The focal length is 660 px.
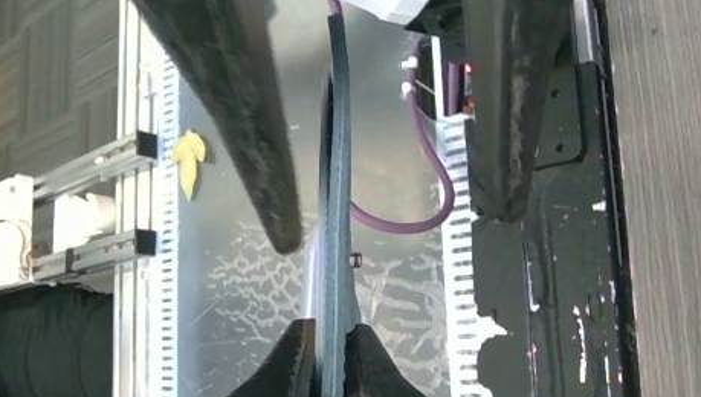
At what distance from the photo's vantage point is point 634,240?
428mm

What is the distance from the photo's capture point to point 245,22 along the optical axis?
0.381 feet

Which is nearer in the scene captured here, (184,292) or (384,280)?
(384,280)

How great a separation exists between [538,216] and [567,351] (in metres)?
0.096

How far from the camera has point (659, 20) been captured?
442 mm

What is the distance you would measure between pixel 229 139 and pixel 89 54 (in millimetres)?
2679

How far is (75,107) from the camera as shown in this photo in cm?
257.2

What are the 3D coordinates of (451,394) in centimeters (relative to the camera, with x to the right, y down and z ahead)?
(7.6, 14.8, 48.9)

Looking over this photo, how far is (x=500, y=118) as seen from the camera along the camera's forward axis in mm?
124

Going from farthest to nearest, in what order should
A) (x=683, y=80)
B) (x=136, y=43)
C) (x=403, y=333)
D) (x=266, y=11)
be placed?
1. (x=136, y=43)
2. (x=266, y=11)
3. (x=403, y=333)
4. (x=683, y=80)

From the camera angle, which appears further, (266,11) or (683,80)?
(266,11)

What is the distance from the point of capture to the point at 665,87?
1.421 feet

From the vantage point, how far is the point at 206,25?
0.358 feet

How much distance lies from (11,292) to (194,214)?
41.0 cm

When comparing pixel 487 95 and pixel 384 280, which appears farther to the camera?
pixel 384 280

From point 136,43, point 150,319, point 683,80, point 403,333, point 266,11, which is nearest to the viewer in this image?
point 683,80

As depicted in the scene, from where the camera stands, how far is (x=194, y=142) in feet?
2.385

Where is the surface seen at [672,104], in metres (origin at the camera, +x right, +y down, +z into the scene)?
(0.206, -0.059, 0.429)

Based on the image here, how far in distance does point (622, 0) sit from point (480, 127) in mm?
376

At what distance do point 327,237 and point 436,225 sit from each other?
407 mm

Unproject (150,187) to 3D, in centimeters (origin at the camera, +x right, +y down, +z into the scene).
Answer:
(-23.3, -1.3, 77.1)

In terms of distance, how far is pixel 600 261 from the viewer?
1.442 ft

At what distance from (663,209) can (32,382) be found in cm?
82.1
